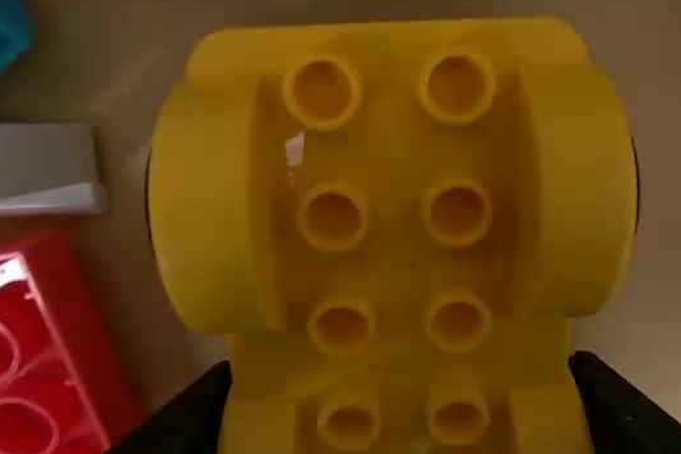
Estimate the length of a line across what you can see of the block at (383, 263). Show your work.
Physical size ~ 5.3 cm
Edges: (157, 263), (624, 263)
Size in the image = 624 - 157 = 467 px
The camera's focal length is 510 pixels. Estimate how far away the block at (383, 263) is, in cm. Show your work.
Distance = focal length * physical size / size in the image = 510 * 5.3 / 467 = 5.8 cm
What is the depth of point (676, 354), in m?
0.097
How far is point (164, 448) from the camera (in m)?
0.062
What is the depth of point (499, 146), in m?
0.061
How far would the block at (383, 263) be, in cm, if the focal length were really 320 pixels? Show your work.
Distance = focal length * physical size / size in the image = 320 * 5.3 / 467 = 3.6 cm
